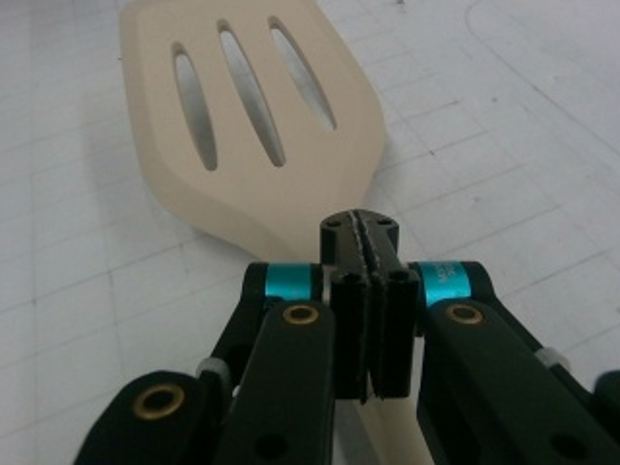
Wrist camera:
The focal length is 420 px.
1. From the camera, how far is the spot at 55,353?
It's about 12.3 cm away.
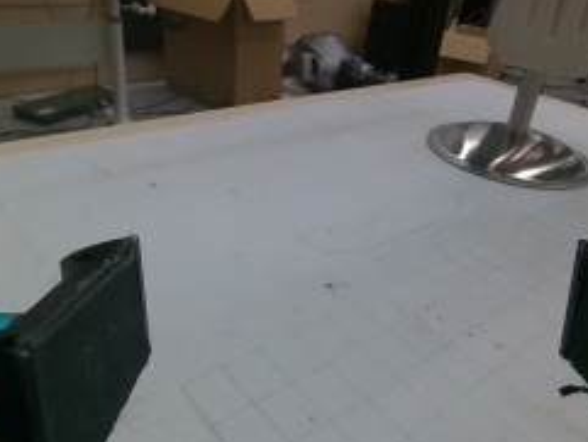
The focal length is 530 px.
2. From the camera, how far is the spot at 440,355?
It's about 24.2 cm away.
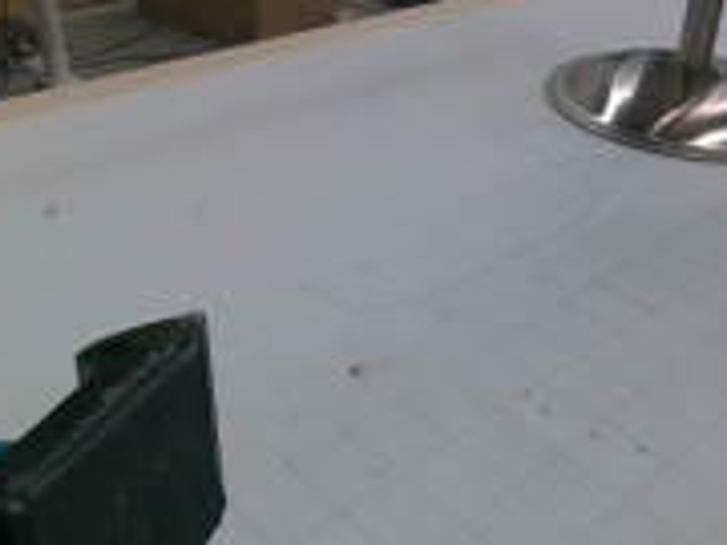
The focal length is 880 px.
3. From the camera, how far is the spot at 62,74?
It's about 202.4 cm away.
